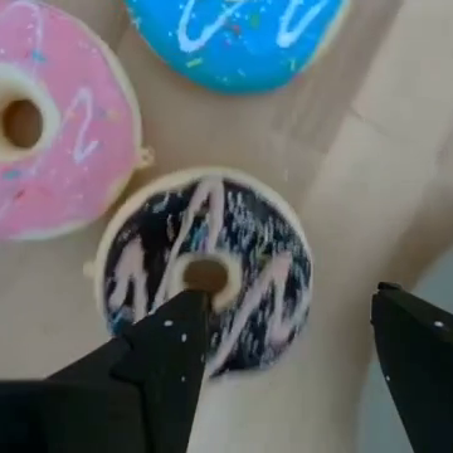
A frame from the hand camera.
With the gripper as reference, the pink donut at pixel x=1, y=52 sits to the left.
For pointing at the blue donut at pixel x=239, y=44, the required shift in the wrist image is up.
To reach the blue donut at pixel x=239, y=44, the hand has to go left.
